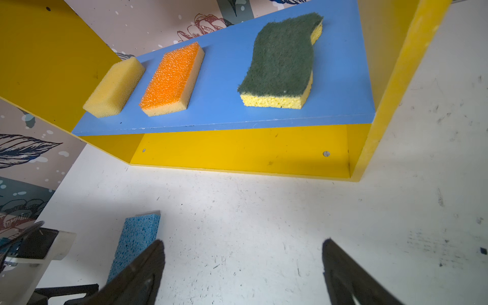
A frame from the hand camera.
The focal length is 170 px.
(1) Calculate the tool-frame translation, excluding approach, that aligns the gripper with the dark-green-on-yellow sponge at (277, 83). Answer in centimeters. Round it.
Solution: The alignment correction needed for the dark-green-on-yellow sponge at (277, 83) in the end effector's frame is 3 centimeters right and 7 centimeters up.
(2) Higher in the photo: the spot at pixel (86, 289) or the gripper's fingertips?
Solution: The gripper's fingertips are higher in the photo.
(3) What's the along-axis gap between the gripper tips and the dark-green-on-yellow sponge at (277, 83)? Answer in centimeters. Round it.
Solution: The approach depth from the fingertips to the dark-green-on-yellow sponge at (277, 83) is about 11 centimeters.
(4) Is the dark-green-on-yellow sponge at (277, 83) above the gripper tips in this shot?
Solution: Yes.
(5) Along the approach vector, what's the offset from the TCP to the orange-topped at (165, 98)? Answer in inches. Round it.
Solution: The approach-axis offset between the TCP and the orange-topped at (165, 98) is 7 inches.
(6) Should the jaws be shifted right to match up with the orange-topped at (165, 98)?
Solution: No.
